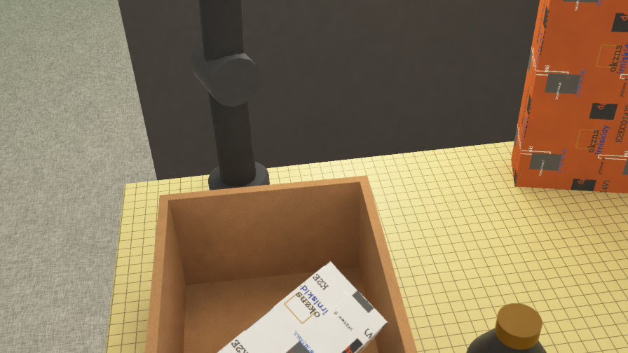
Is the surface at (319, 336) nearer the camera than the surface at (60, 185), or is it the reverse?
(A) the surface at (60, 185)
(B) the surface at (319, 336)
Answer: (B)
Please compare the surface at (365, 224) and the surface at (312, 282) and say which is nearer to the camera.
(A) the surface at (312, 282)
(B) the surface at (365, 224)
Answer: (A)
Would the surface at (588, 43) be farther from the viewpoint than the surface at (246, 15)?
(A) No
(B) Yes
Answer: (A)
I'd like the distance from the camera to the surface at (226, 204).
(A) 305 mm
(B) 669 mm
(C) 452 mm
Answer: (B)
The surface at (60, 185) to the surface at (588, 43), how far?
(A) 6282 mm
(B) 2041 mm
(C) 3581 mm
Answer: (B)
